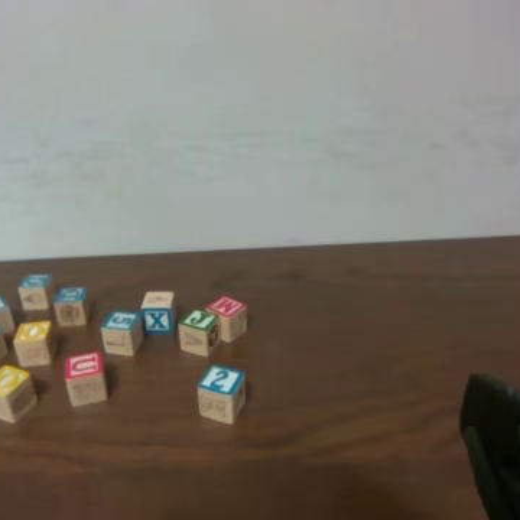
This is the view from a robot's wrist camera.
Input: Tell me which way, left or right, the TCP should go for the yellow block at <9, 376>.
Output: Left.
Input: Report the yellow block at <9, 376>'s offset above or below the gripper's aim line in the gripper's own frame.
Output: Down: 0.179 m.
